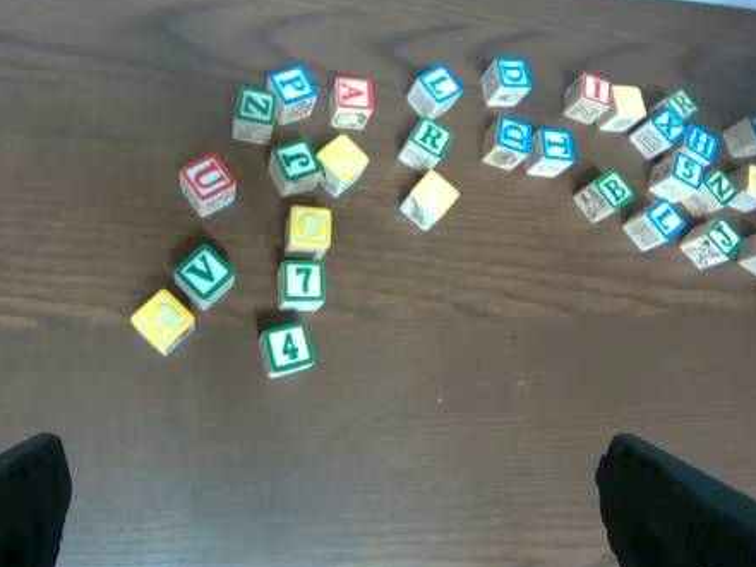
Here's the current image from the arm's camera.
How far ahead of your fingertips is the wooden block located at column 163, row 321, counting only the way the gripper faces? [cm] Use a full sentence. The remaining forward travel before the fingers are even with the wooden block located at column 163, row 321 is 24.0 cm.
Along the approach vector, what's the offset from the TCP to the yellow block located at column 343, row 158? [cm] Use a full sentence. Along the tool axis, the yellow block located at column 343, row 158 sits beyond the tool tip by 34.9 cm.
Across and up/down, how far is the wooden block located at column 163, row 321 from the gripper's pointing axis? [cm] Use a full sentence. The sideways and vertical offset from the gripper's axis to the wooden block located at column 163, row 321 is 10.8 cm to the left and 11.8 cm down.
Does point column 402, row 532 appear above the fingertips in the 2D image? No.
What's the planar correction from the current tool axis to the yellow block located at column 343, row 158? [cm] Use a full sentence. Aligning the claw with the yellow block located at column 343, row 158 in the tool frame takes 1.0 cm to the right and 3.9 cm down.
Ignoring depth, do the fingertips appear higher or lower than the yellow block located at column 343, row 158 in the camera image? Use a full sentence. In the camera image, the fingertips appear lower than the yellow block located at column 343, row 158.
